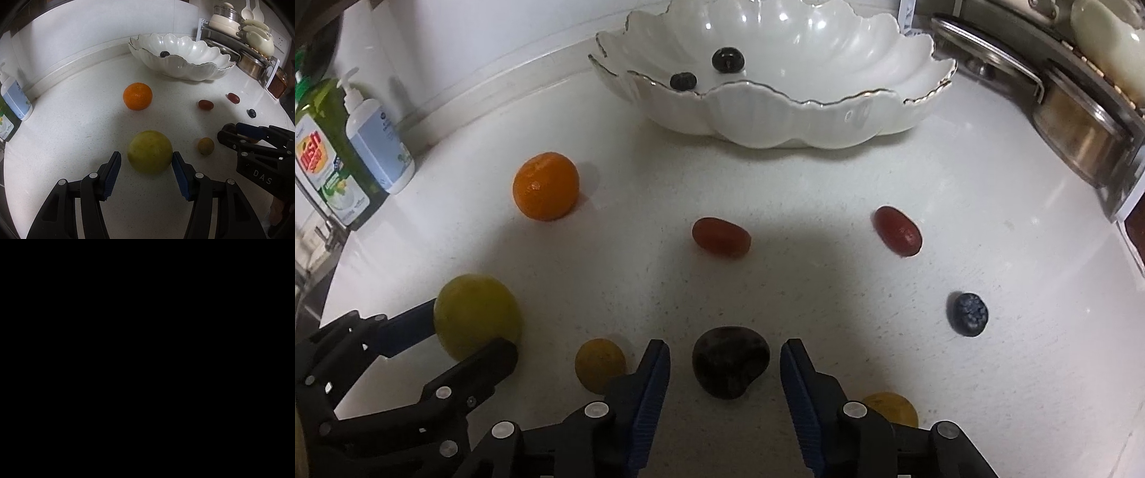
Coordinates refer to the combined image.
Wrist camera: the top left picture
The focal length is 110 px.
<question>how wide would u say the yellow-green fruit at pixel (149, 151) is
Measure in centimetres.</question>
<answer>That'd be about 4.4cm.</answer>
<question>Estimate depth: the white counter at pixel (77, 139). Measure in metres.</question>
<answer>Approximately 0.149m.</answer>
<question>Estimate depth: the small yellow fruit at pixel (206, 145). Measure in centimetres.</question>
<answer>The small yellow fruit at pixel (206, 145) sits about 12.5cm away.</answer>
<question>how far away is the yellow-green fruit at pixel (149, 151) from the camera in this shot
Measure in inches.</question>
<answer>Maybe 3.9in.</answer>
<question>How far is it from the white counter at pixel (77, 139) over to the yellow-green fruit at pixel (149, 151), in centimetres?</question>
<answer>About 11.9cm.</answer>
